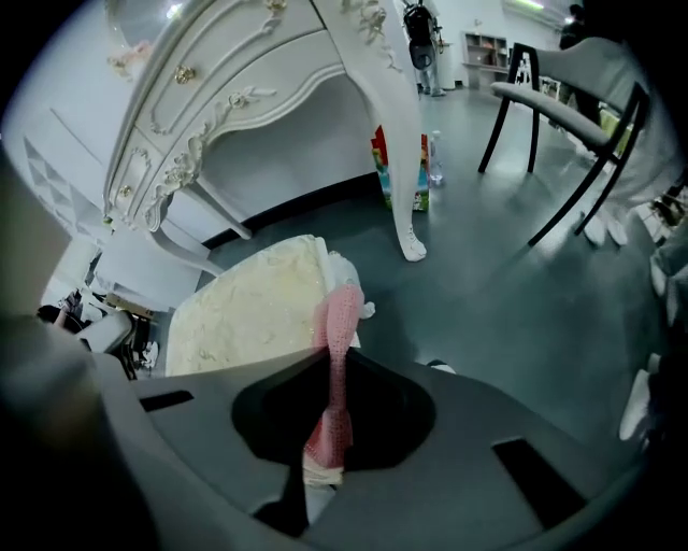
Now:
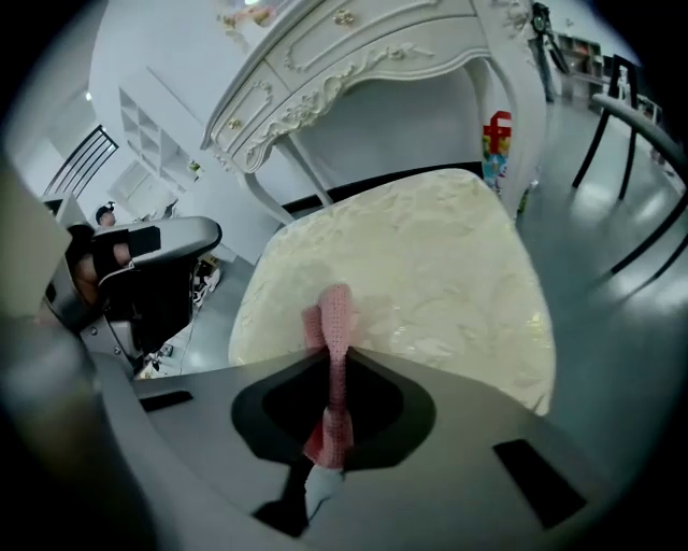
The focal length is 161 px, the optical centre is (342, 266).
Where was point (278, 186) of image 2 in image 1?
[195, 224]
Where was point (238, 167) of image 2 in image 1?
[142, 226]
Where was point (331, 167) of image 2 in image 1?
[240, 198]
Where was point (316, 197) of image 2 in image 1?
[232, 231]
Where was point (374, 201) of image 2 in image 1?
[225, 292]
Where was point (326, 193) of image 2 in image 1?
[240, 225]
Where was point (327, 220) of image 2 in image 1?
[199, 309]
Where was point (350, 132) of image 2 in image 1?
[250, 163]
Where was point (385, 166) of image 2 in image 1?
[291, 190]
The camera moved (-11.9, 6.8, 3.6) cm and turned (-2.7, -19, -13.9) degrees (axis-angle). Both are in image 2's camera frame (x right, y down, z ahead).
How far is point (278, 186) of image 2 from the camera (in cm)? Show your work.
In image 1: (195, 224)
Lens distortion: too large to triangulate
Estimated depth ≈ 115.7 cm
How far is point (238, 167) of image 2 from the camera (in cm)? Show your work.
In image 1: (142, 226)
Lens distortion: too large to triangulate
Estimated depth ≈ 52.8 cm
